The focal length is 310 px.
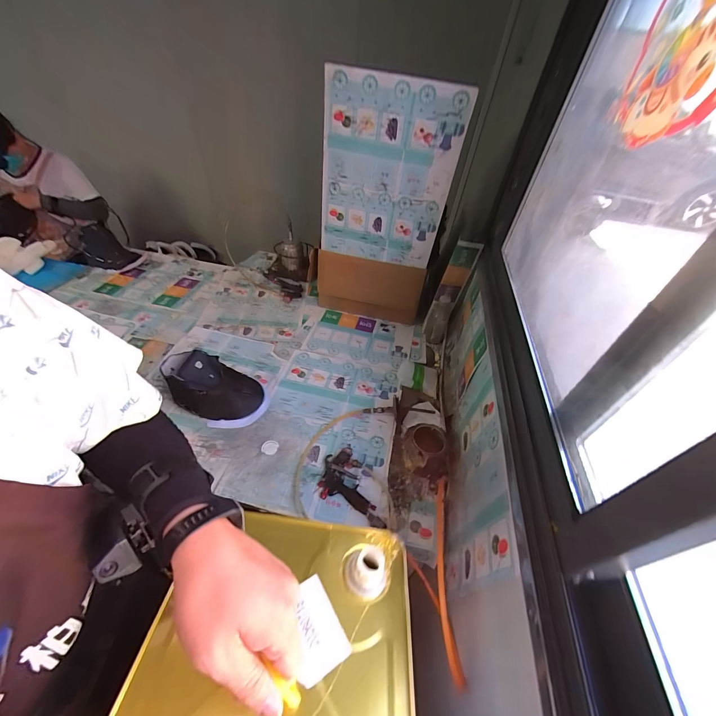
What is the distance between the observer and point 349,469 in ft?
2.660

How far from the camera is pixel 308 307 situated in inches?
52.14

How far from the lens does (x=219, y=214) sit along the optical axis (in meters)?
1.376

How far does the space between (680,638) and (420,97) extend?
4.802ft

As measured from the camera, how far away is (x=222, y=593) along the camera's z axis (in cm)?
22.0

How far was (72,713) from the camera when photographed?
0.298m

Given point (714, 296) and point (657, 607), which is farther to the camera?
point (657, 607)

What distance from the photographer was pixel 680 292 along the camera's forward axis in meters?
0.305

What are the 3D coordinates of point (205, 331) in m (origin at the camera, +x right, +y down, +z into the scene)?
(-0.560, -0.096, 1.151)

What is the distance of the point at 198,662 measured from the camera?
0.204m

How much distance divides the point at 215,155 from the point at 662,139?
1.176 metres

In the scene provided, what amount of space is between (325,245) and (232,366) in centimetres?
53.8

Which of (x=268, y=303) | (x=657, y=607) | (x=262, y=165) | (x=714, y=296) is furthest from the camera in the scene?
(x=268, y=303)

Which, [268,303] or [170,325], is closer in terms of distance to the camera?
[170,325]

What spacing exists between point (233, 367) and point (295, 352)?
21.4 centimetres

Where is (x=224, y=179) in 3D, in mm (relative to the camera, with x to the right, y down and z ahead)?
(-490, -658, 1157)

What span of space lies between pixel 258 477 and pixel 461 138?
1046 mm

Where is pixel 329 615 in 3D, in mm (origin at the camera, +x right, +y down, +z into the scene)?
(-28, 254, 309)

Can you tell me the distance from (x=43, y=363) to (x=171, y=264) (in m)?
1.464

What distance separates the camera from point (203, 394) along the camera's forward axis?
0.852 metres

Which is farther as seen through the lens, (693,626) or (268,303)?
(268,303)

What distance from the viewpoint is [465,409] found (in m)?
0.822

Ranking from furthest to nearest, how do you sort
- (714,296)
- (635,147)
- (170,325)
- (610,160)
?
(170,325)
(610,160)
(635,147)
(714,296)
